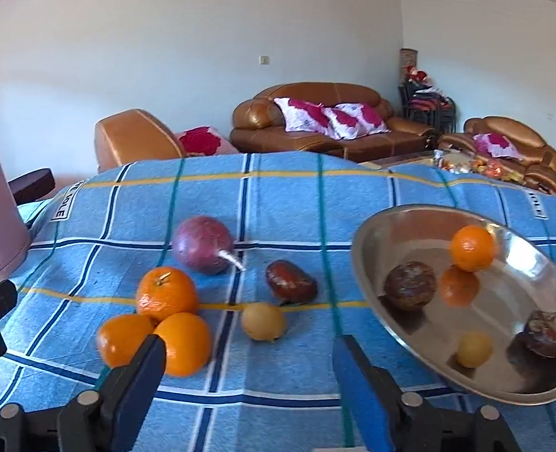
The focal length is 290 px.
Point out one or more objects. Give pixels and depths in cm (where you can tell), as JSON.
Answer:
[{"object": "purple passion fruit", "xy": [202, 243], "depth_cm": 22.4}, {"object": "blue plaid counter", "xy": [268, 410], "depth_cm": 13.6}, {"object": "small yellow fruit", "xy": [263, 320], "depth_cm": 18.1}, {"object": "dark brown fruit", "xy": [290, 284], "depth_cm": 20.1}, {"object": "steel plate", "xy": [549, 392]}]

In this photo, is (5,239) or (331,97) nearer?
(5,239)

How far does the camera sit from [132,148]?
1.082 m

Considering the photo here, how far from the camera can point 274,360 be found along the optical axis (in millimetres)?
171

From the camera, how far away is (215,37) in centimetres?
217.1

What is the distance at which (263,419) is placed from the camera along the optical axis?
0.131 meters

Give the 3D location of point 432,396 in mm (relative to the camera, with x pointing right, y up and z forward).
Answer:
(98, -99, 138)

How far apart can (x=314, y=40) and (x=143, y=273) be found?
329.8cm

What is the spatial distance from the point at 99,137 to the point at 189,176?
1.369m

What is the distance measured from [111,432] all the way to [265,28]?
3070 millimetres

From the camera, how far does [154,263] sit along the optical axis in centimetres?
26.4

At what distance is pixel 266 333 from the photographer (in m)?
0.180

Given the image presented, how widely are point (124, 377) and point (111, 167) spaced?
55.56 inches

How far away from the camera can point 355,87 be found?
9.945ft

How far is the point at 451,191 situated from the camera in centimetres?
30.0

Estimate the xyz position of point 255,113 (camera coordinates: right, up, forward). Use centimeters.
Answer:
(-17.6, 96.7, 237.6)

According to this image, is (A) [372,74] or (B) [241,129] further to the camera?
(A) [372,74]

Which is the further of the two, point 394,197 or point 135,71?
point 135,71
